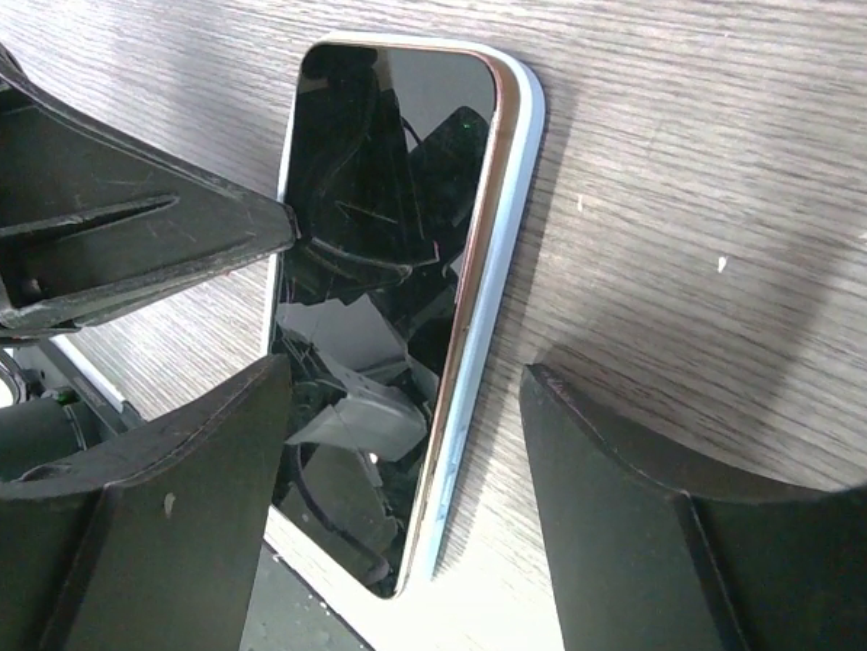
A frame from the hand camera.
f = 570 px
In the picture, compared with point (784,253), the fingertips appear lower.
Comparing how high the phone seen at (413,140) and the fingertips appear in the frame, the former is higher.
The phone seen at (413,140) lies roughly 6.2cm from the fingertips.
